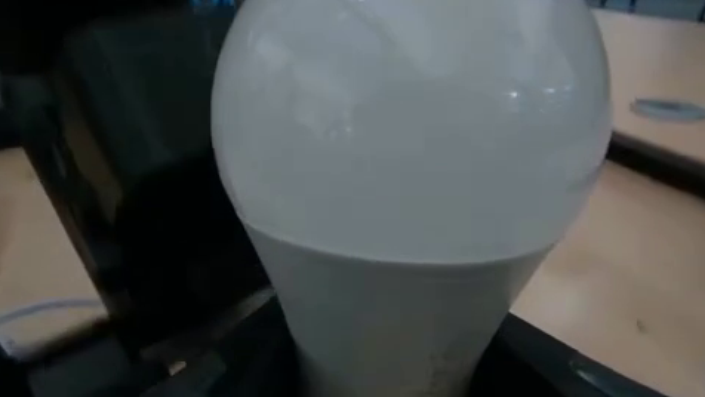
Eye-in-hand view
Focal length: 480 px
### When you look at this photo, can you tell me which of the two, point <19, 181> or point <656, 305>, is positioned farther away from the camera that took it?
point <19, 181>

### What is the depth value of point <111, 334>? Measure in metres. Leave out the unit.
0.117

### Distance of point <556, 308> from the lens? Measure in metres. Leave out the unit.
0.261

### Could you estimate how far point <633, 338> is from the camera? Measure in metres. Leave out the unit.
0.241

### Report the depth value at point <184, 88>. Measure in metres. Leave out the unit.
0.096

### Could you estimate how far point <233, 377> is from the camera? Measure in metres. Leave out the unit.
0.064

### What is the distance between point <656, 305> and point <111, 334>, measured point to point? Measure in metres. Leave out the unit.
0.270

